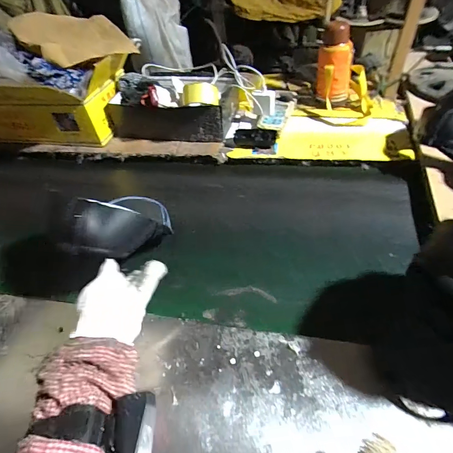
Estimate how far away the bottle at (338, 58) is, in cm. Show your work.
Edge pixels: (341, 21), (331, 102)
Real size ~ 22.5 cm
Apparent size = sqrt((341 - 331)**2 + (102 - 21)**2) = 82 px
Focal length ~ 320 px
Distance = focal length * real size / apparent size = 320 * 22.5 / 82 = 87.8 cm
